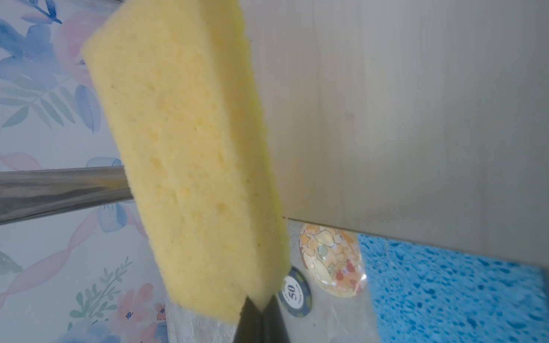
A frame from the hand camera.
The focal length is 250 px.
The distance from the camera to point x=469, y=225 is 0.075 m.
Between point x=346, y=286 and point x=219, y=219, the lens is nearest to point x=219, y=219.
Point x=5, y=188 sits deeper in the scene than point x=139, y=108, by 0.054 m.
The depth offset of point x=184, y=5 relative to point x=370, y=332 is -0.106 m.
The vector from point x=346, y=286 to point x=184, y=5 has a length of 0.179 m.
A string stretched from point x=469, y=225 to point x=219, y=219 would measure 0.077 m.
